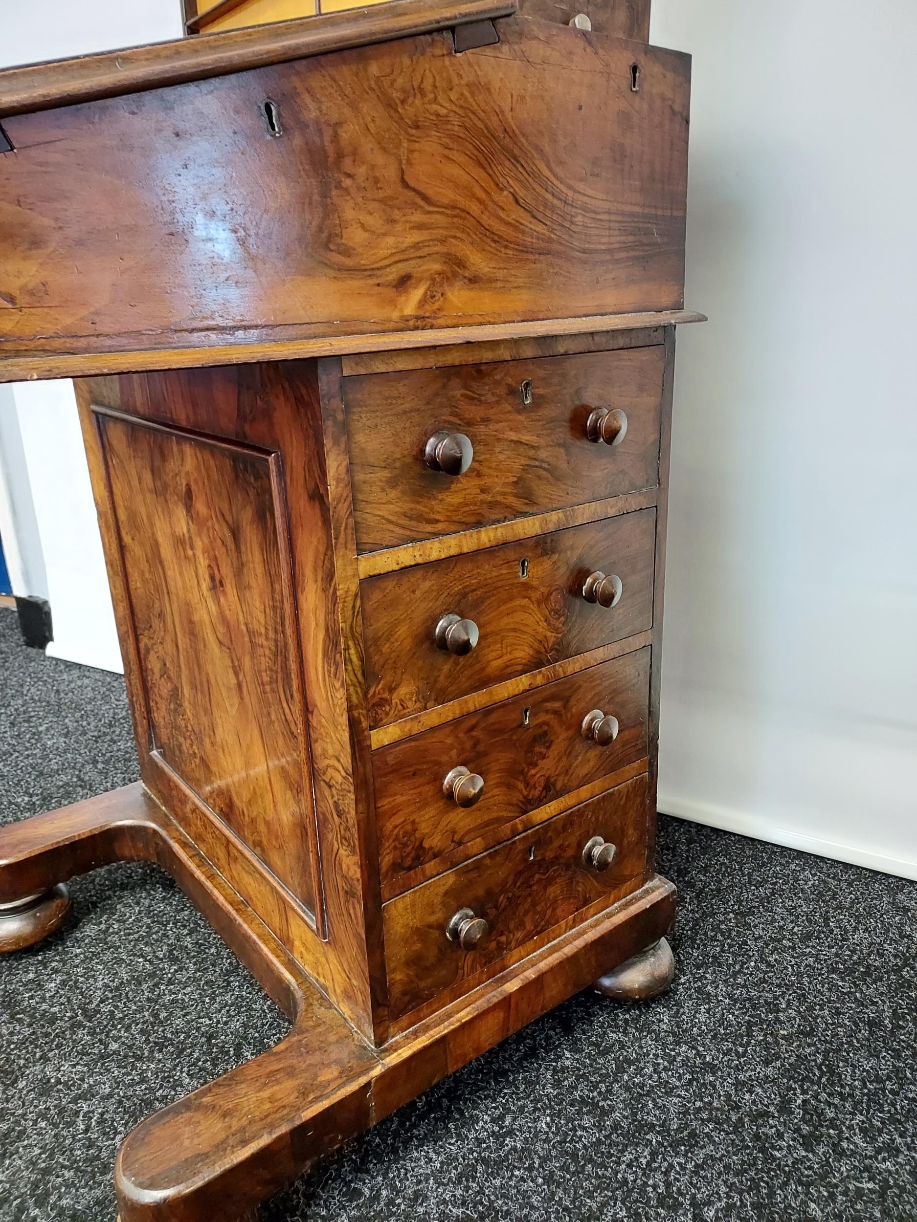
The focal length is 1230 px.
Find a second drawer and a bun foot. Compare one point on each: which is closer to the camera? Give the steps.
Second drawer: at (504, 611), depth ≈ 101.8 cm
Bun foot: at (639, 975), depth ≈ 120.3 cm
Compare the depths: 101.8 < 120.3
Closer to the camera: second drawer
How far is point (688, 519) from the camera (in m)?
1.448
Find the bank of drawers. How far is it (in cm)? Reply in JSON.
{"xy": [492, 628], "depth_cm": 101.3}
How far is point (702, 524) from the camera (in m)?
1.437
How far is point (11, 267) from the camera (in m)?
0.786
